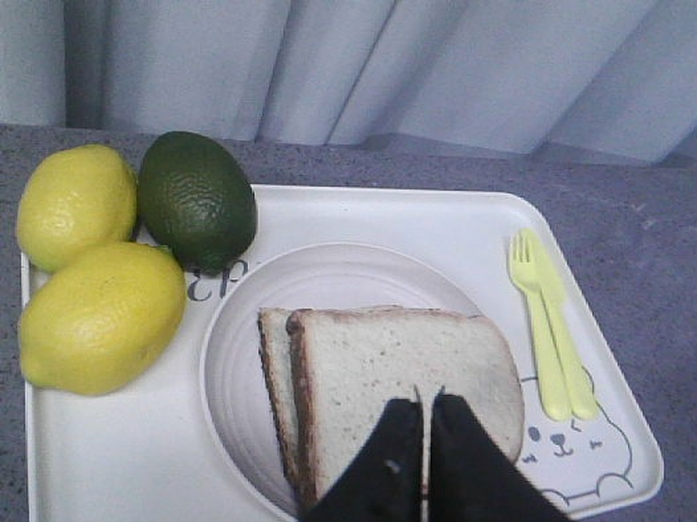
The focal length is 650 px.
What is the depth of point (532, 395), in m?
0.448
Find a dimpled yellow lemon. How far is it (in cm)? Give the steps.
Pixel: (104, 317)
Edges: (102, 247), (102, 392)
Size in pixels = 392 - 247 = 145 px
True size ~ 7.0 cm
Distance = focal length * true size / size in pixels = 650 * 7.0 / 145 = 31.4 cm
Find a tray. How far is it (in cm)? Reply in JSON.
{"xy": [146, 510], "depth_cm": 31.6}
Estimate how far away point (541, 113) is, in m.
0.589
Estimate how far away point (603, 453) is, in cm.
44.3
